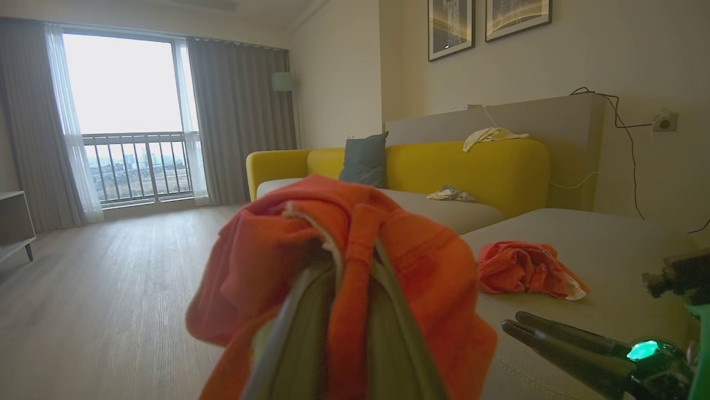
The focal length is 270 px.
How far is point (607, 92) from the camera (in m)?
1.35
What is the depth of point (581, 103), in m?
1.23
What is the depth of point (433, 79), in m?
2.23
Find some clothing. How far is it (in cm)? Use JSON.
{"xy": [491, 134], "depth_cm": 145.7}
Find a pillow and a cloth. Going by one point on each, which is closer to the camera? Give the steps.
Pillow: at (363, 165), depth ~ 196.3 cm
Cloth: at (521, 267), depth ~ 51.7 cm
Compare the depths: 51.7 < 196.3
Closer to the camera: cloth
